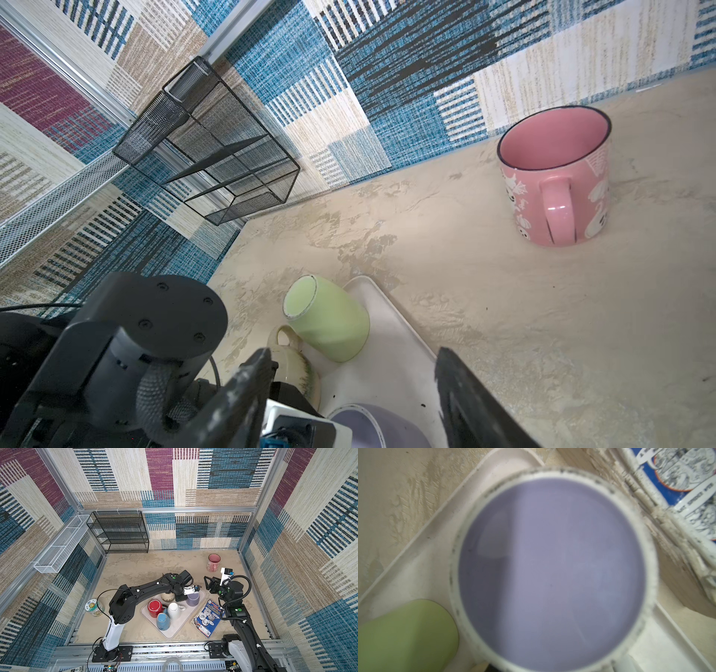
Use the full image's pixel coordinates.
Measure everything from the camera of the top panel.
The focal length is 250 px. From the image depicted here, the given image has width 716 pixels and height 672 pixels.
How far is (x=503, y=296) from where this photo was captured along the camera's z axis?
288 millimetres

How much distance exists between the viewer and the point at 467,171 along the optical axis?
44.2cm

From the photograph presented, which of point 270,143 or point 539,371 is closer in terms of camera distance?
point 539,371

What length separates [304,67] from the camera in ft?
1.663

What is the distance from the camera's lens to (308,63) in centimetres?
49.8

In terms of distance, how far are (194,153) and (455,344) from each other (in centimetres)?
80.3

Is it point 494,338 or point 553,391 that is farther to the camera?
point 494,338

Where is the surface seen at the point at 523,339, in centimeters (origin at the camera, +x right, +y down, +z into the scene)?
(17.0, 11.2, 25.3)

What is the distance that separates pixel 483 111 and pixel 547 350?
0.389 metres

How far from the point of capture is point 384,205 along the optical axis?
0.514 metres

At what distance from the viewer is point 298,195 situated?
77.9 cm

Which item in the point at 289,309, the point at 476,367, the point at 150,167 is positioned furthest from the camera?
the point at 150,167

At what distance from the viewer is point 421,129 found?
20.84 inches

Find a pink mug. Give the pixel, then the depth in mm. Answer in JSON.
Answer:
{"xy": [553, 175], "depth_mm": 220}

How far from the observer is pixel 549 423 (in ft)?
0.685

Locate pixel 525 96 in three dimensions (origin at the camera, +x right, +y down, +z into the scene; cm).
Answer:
(29.7, -20.2, 43.6)

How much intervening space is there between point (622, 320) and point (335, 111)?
53.3cm

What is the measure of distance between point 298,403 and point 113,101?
906mm
